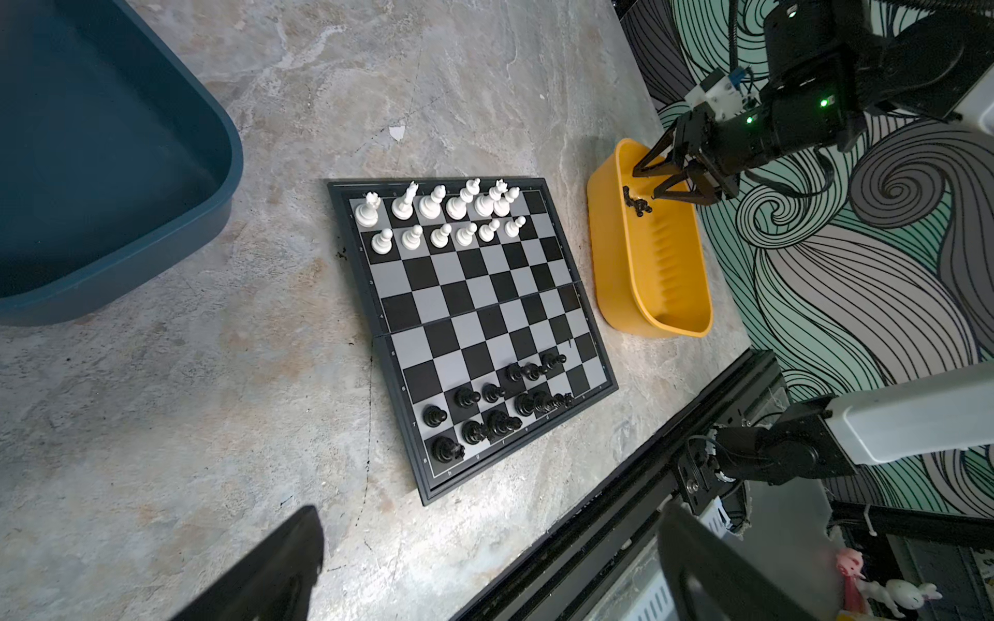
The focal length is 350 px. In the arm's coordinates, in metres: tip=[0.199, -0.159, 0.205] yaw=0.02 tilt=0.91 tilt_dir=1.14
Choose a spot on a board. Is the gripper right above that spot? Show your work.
Board: at (481, 307)
Going straight down, the gripper lands at: (352, 472)
Gap right in the picture ≈ 0.097 m
Gap up in the picture ≈ 0.133 m
Picture right, in the arm's axes = (cos(yaw), sin(yaw)) = (cos(0.02), sin(0.02)) = (1.000, 0.020)
Picture up, in the arm's axes = (-sin(yaw), cos(yaw)) = (-0.020, 1.000)
Move = gap right × picture right + gap up × picture up = 0.097 × (1.000, 0.020) + 0.133 × (-0.020, 1.000) = (0.094, 0.135) m
Goal = tip + move = (0.199, -0.159) + (0.094, 0.135) = (0.293, -0.024) m
Distance to move = √(0.094² + 0.135²) = 0.165 m
Lined up (within 0.02 m)? 0.165 ≥ 0.02, so no
